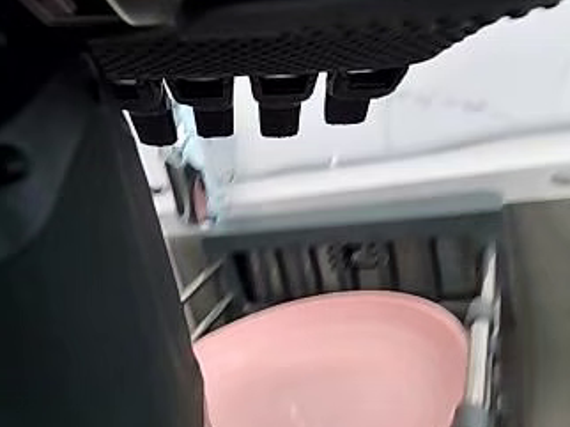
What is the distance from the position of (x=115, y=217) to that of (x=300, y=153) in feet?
1.52

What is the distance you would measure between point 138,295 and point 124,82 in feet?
0.14

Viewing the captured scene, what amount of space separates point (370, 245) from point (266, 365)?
0.10 meters

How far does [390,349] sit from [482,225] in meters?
0.10

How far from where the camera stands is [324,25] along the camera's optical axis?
0.07m

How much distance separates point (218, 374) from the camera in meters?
0.33

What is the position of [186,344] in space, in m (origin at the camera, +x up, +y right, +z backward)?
(-0.019, -0.014, -0.075)

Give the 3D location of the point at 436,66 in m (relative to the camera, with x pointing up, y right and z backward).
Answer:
(0.119, 0.122, -0.453)

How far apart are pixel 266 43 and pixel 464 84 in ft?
1.35

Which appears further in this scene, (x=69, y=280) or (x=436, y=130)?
(x=436, y=130)

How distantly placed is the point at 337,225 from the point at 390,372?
117 millimetres

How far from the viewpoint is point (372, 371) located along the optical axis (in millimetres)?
284

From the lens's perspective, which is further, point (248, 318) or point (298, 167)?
point (298, 167)

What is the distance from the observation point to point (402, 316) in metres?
0.30

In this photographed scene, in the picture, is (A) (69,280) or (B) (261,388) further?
(B) (261,388)

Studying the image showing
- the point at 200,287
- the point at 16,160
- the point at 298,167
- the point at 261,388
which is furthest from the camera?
the point at 298,167

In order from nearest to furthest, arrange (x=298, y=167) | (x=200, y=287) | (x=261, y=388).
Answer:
1. (x=261, y=388)
2. (x=200, y=287)
3. (x=298, y=167)

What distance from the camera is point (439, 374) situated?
0.25 metres

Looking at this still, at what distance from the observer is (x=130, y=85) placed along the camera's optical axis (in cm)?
9.2

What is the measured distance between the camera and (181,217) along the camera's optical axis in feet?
1.44

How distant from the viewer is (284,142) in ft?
1.70

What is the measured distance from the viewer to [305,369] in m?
0.31

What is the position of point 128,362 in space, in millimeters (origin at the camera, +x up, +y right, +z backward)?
(-17, -18, -60)
